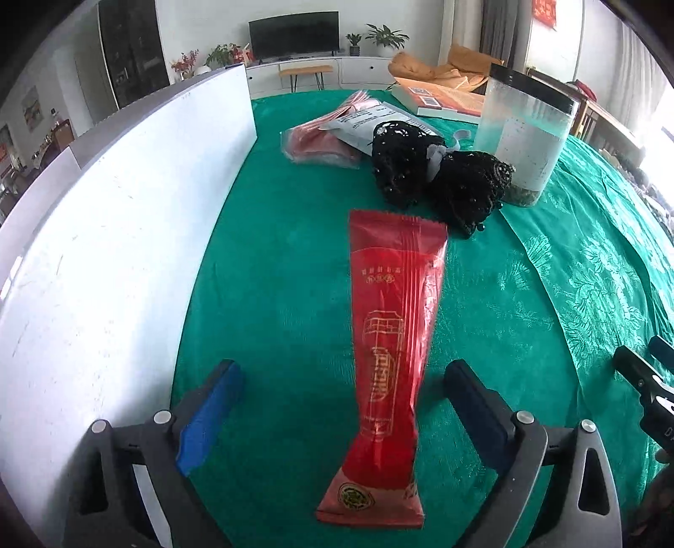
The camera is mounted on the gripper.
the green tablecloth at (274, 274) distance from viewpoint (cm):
15
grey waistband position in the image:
can't see any grey waistband
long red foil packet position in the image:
(391, 337)
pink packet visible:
true
